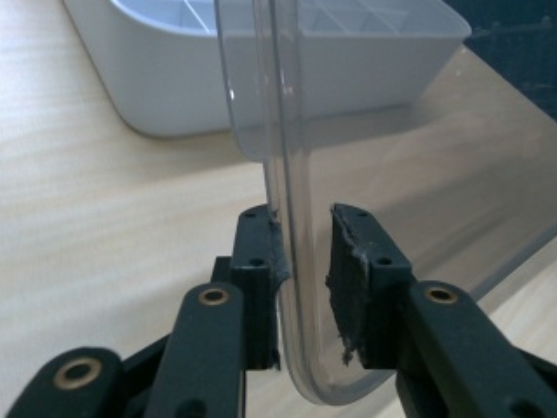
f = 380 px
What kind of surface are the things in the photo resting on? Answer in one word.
Table
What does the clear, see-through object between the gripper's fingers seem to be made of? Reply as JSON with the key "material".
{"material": "plastic"}
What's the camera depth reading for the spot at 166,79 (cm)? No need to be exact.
20 cm
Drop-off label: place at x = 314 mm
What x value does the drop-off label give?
The drop-off label gives an x value of 314 mm.
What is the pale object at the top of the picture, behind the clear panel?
It is a white container with rounded corners and dividers inside.
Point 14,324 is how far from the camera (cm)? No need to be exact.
15 cm
